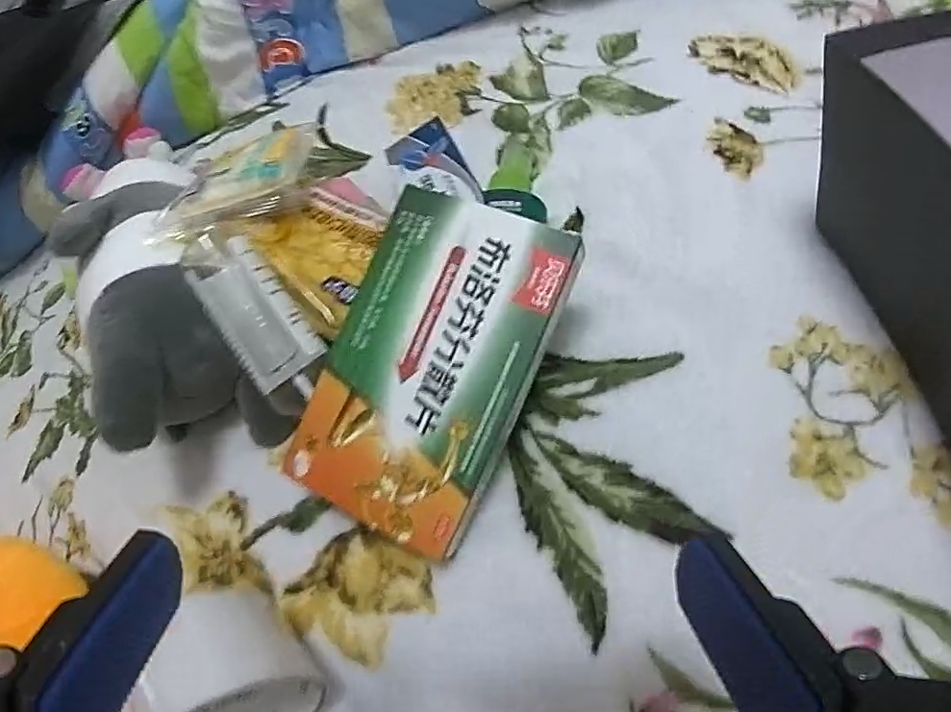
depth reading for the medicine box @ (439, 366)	23.9 centimeters
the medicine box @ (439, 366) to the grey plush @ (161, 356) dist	14.2 centimeters
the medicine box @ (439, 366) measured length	14.5 centimeters
